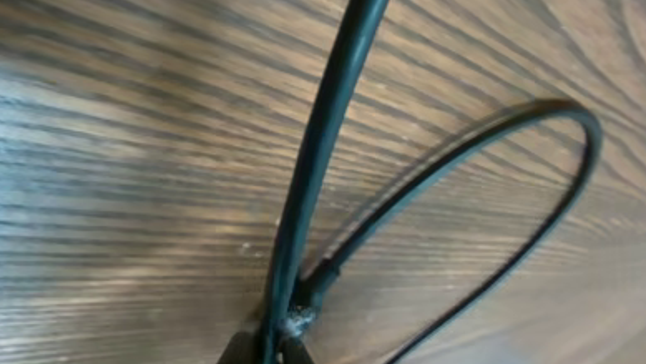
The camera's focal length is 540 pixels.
<question>Camera distance of the point at x=598, y=34? In millimetres, please.</question>
<answer>Depth: 146 mm.</answer>
<question>How far is the point at x=455, y=275 from where the picture was taken? In millimetres, please.</question>
<answer>Depth: 228 mm.</answer>
<question>how much deeper in the frame is the point at x=374, y=344 than the point at x=575, y=12
In millimetres, please.</question>
<answer>The gap is 110 mm.</answer>
<question>Tell me the distance from the viewpoint to the point at x=533, y=5. In millimetres, please.</question>
<answer>Its depth is about 122 mm.</answer>
<question>Pick the farther one: the point at x=508, y=90 or the point at x=570, y=321.</question>
<answer>The farther one is the point at x=570, y=321.</answer>
<question>how far between the point at x=598, y=34 and the point at x=533, y=5
In millimetres, please.</question>
<answer>Roughly 35 mm.</answer>
